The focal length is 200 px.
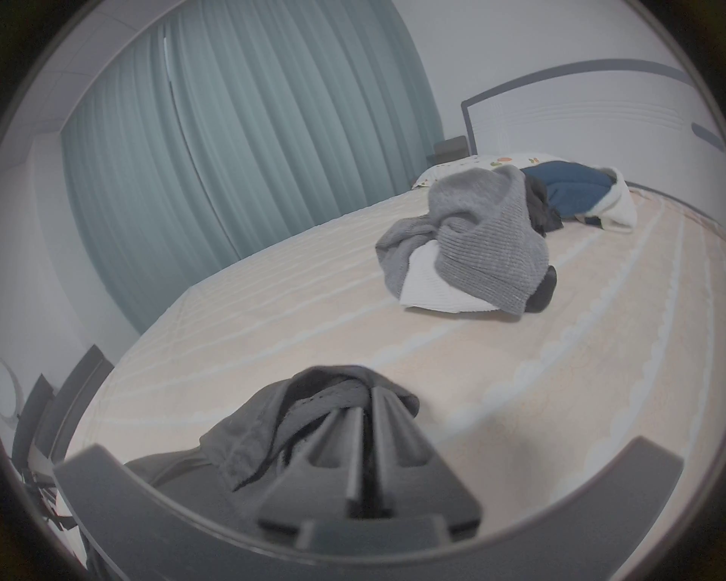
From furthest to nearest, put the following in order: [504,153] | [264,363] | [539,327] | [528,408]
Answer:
[504,153] → [264,363] → [539,327] → [528,408]

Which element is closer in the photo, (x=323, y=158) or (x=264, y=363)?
(x=264, y=363)

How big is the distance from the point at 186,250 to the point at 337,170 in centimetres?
123.9

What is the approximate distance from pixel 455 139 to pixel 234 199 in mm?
1523

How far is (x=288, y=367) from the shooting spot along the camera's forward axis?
0.191 meters

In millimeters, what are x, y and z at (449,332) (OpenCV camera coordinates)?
(78, 37, 165)

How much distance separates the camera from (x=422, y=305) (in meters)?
0.182

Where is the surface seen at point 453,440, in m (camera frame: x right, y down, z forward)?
(0.055, 0.090, 0.094)

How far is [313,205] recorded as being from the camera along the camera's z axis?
1219 mm

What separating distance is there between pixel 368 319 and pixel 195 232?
1554 mm

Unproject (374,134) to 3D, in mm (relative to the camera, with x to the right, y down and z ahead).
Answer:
(83, -1025, 1078)

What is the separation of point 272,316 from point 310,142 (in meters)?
1.232

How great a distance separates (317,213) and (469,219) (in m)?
1.248

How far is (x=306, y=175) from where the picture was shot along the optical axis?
112.2 centimetres

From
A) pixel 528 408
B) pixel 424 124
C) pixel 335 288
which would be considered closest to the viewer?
pixel 528 408

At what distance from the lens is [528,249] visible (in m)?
0.126

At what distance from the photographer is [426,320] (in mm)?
187

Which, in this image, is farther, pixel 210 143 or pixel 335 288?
pixel 210 143

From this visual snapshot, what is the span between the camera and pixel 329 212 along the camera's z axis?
1261mm

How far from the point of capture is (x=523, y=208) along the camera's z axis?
132mm

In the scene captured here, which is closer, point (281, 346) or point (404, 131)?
point (281, 346)

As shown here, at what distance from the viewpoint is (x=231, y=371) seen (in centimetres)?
21.1

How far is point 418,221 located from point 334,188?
1.132m
